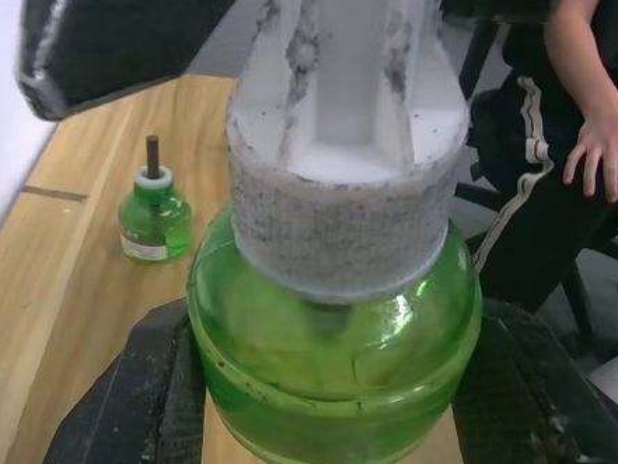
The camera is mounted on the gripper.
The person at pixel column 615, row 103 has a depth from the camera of 88 cm.
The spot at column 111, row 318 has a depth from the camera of 29 cm.
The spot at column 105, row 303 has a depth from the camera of 30 cm.
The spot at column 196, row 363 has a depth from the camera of 8 cm.
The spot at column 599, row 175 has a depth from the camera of 88 cm.
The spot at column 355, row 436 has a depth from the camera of 7 cm.
